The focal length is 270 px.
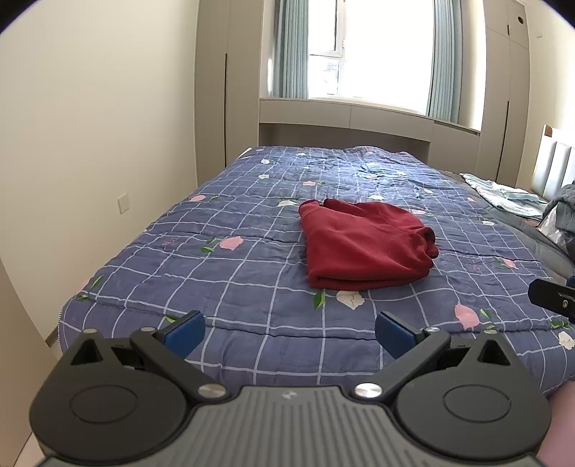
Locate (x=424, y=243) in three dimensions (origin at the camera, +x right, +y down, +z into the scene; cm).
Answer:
(21.3, -0.8, 39.0)

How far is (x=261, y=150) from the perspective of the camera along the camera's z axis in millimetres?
1386

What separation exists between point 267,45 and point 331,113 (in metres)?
0.837

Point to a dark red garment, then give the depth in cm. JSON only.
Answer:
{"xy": [364, 244], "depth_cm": 42.2}

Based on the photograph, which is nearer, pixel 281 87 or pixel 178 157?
pixel 178 157

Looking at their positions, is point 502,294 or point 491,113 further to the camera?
point 491,113

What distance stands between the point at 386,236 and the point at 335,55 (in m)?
2.480

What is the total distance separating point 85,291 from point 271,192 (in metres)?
0.548

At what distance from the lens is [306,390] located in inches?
2.40

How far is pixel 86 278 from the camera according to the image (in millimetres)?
1019

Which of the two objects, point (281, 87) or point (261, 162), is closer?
point (261, 162)

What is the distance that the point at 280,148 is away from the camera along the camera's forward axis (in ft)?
4.786

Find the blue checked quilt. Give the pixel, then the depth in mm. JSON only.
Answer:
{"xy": [251, 252], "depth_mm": 461}

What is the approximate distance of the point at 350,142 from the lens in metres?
2.078

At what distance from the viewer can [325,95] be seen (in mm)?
2283

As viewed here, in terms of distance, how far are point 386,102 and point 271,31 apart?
1.287 m

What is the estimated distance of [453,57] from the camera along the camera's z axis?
1.706 m

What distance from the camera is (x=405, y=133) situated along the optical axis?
5.971ft

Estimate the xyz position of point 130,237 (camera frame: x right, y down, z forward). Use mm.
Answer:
(-947, -61, 1371)
